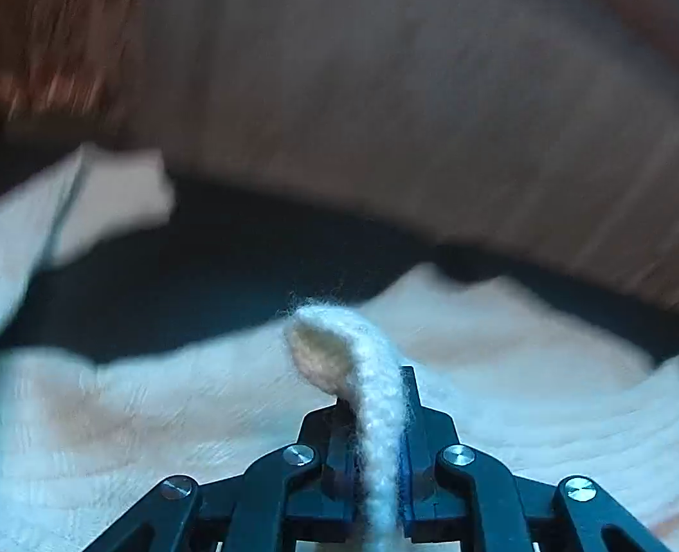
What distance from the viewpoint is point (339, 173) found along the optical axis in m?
0.56

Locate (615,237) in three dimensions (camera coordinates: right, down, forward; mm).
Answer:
(466, -63, 554)

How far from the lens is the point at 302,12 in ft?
1.32

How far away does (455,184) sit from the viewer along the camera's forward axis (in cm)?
54.5

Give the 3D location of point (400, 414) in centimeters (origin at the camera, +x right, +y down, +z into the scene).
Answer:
(1.5, 3.4, 9.3)

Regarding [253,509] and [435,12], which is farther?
[435,12]

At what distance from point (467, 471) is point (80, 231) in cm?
26.7

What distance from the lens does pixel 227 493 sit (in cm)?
7.2

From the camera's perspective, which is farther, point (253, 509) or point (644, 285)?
point (644, 285)

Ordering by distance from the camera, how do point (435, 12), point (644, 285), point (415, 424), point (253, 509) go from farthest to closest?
point (644, 285) > point (435, 12) > point (415, 424) > point (253, 509)

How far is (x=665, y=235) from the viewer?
526 millimetres

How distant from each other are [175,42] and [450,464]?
56.0cm

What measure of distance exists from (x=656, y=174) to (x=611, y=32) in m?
0.24

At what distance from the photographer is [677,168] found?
1.443ft

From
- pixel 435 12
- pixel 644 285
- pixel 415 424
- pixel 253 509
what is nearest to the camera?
pixel 253 509

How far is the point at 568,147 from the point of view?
0.47 m

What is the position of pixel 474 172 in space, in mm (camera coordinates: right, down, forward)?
(190, -146, 526)

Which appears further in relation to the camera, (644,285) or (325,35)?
(644,285)

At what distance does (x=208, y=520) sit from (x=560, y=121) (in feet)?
1.84

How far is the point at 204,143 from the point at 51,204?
14.18 inches

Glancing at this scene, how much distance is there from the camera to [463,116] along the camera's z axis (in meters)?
0.47

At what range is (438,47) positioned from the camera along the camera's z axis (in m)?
0.41

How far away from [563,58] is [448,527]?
52.3 centimetres
